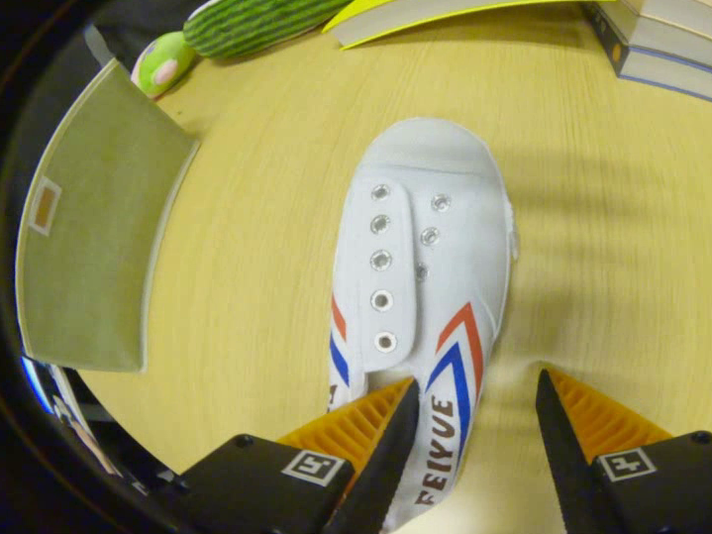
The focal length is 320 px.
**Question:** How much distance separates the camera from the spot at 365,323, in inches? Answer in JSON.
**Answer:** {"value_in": 5.7}

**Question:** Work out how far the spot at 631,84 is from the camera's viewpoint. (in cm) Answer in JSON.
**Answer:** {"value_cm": 14.8}

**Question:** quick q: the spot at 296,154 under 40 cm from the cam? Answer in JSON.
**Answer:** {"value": true}

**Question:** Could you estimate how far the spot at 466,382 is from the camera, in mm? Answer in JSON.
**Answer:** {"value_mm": 129}

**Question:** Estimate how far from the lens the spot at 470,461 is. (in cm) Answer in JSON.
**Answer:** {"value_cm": 14.4}

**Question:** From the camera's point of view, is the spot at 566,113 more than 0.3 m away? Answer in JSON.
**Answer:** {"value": false}

